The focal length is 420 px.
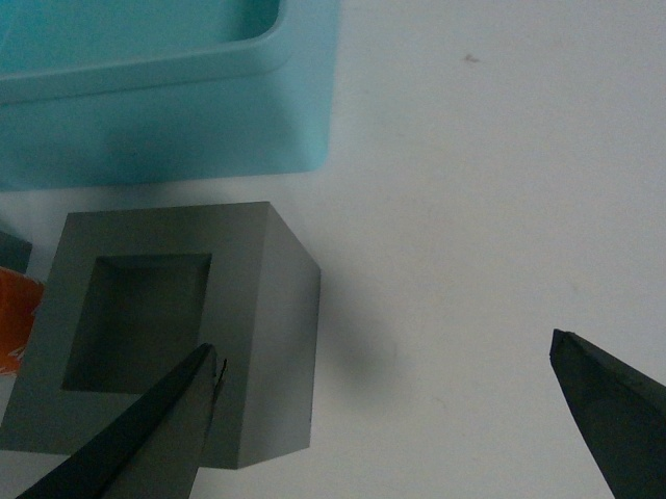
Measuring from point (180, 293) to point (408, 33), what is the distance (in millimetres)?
231

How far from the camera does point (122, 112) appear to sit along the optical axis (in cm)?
19.0

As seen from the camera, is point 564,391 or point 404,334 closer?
point 564,391

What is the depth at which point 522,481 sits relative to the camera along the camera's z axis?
0.570 ft

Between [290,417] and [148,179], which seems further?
[148,179]

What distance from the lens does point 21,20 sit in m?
0.375

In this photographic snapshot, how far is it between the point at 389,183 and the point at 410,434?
0.133 meters

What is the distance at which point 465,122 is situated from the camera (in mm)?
244

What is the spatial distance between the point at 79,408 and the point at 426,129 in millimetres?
219

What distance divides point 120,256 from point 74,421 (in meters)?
0.059

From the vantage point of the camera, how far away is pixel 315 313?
215mm

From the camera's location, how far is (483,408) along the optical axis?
0.615 ft

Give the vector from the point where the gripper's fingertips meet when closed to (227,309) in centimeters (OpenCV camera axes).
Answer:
(-4.4, -0.4, 4.0)

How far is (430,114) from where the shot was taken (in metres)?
0.251

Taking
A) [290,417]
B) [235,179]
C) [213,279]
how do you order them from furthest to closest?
[235,179] > [290,417] > [213,279]

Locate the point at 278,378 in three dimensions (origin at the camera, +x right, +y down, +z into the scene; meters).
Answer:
(-0.021, 0.048, 0.159)

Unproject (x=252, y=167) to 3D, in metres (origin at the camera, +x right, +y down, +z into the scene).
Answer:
(-0.048, -0.051, 0.244)

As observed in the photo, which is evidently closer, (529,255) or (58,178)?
(529,255)

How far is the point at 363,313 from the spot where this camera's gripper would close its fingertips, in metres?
0.115

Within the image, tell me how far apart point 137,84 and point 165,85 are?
0.011m

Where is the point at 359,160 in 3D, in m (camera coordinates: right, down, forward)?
(0.016, -0.057, 0.249)

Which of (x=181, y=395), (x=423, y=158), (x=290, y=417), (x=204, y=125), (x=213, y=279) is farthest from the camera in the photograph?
(x=423, y=158)

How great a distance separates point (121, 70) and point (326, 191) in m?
0.121

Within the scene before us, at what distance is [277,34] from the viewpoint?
15.0 centimetres

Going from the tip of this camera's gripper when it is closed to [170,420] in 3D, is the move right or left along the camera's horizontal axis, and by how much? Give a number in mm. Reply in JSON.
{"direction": "left", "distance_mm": 38}

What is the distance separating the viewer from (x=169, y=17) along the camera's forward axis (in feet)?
1.092

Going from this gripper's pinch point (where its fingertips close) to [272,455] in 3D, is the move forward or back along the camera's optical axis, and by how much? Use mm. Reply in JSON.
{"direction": "forward", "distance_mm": 50}
